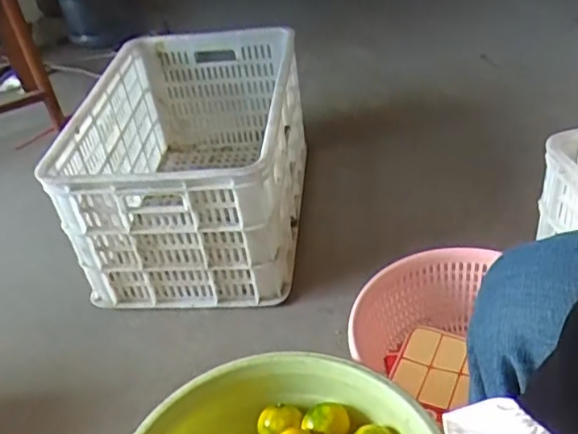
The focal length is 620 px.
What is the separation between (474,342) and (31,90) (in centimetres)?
141.1

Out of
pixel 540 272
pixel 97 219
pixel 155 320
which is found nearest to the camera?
pixel 540 272

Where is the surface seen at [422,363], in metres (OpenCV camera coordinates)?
(0.193, 0.212, 0.892)

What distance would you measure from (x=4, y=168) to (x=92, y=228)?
710 millimetres

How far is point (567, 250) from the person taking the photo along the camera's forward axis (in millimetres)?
359

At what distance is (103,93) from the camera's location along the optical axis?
1.138 m

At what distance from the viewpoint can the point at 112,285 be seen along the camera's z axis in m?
1.055

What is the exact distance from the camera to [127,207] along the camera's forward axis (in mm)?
932

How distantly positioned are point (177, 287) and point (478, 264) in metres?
0.491

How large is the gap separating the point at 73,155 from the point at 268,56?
47.2 centimetres

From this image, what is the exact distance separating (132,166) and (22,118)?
46.7 centimetres

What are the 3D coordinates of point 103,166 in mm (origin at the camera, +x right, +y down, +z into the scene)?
(-336, -91, 1116)

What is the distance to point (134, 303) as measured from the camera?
1.067 m

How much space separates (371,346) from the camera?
2.938 ft

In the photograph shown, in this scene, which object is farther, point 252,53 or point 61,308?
point 252,53

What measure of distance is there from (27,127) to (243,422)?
42.29 inches

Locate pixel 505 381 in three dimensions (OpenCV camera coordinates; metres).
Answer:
(0.125, 0.095, 0.356)

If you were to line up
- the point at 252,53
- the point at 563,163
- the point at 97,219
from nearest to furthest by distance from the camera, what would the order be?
the point at 563,163
the point at 97,219
the point at 252,53

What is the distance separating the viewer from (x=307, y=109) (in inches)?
66.59

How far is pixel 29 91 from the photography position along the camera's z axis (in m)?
1.527

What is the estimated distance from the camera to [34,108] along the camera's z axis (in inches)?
60.71

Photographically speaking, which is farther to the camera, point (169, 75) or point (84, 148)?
point (169, 75)
